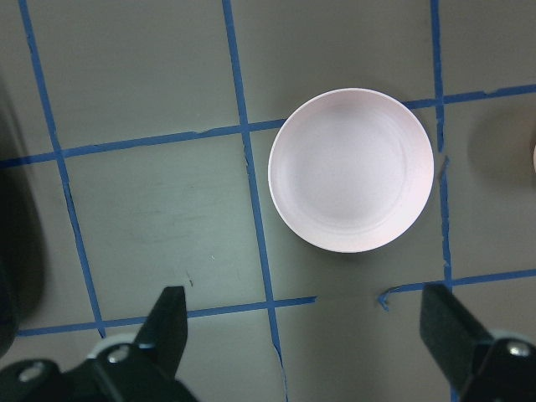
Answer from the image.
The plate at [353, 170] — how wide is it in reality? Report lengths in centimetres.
roughly 19.6 centimetres
